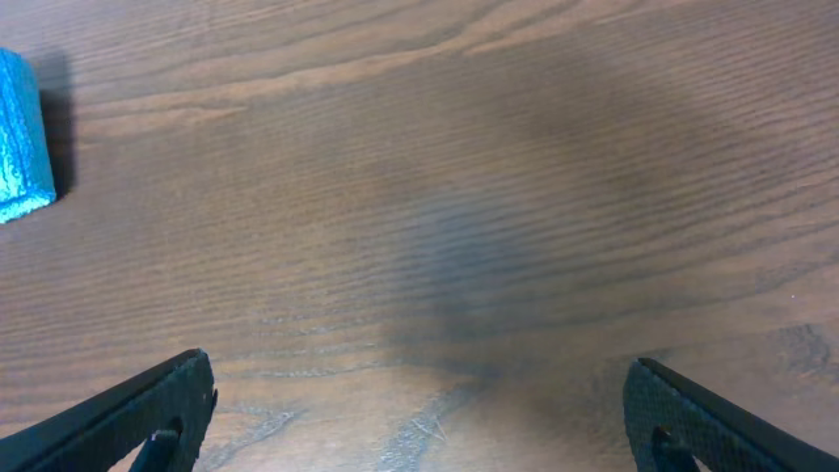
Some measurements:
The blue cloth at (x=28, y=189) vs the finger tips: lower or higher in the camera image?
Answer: Higher
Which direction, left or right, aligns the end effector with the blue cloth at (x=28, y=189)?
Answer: Left
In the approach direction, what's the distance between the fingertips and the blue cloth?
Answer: Roughly 6.2 in
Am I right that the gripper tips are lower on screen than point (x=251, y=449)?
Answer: No
